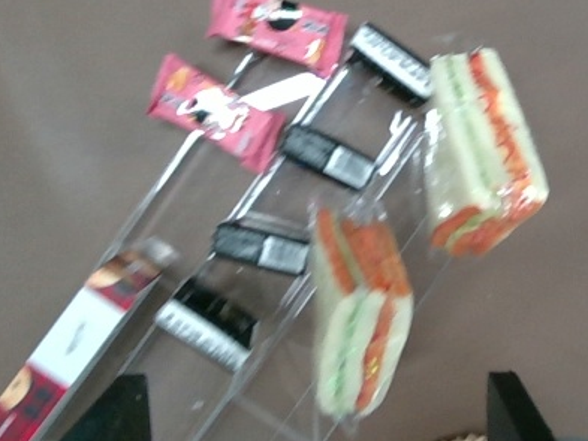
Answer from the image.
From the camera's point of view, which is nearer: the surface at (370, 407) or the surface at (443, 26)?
surface at (370, 407)
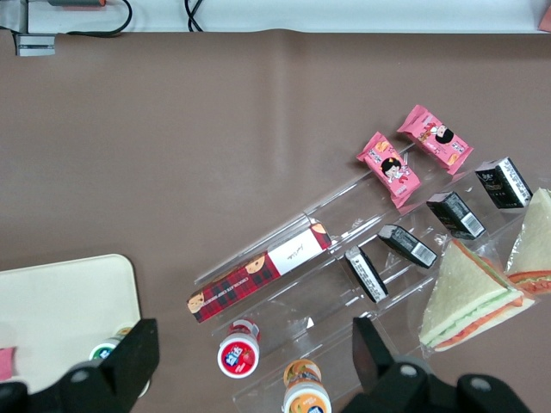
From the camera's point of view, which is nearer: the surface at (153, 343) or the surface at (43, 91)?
surface at (153, 343)
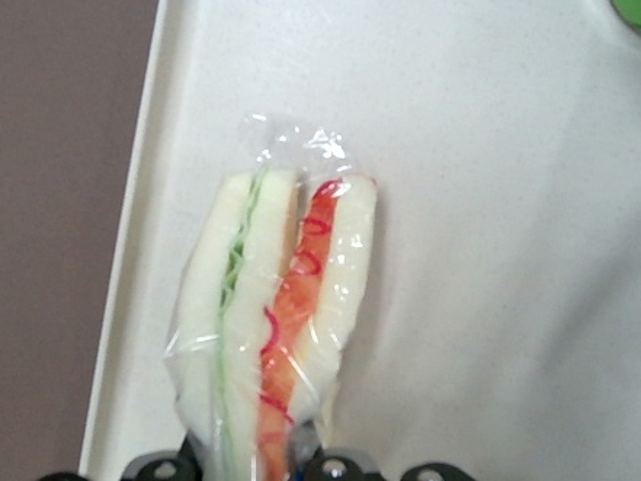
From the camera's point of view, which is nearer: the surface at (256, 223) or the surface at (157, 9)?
surface at (256, 223)
